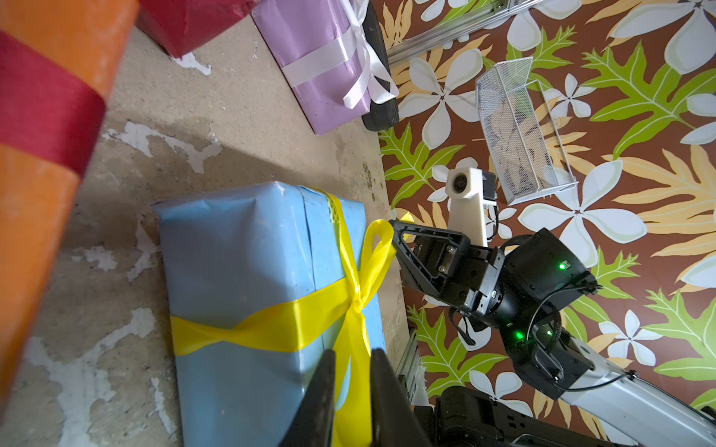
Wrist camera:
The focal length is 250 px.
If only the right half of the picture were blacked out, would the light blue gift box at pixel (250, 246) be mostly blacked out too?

no

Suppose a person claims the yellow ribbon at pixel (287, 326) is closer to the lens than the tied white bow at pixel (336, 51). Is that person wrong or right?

right

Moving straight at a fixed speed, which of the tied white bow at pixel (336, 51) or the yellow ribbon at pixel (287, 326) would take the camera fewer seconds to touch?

the yellow ribbon

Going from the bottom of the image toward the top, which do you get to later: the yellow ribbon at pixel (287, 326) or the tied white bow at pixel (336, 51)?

the tied white bow

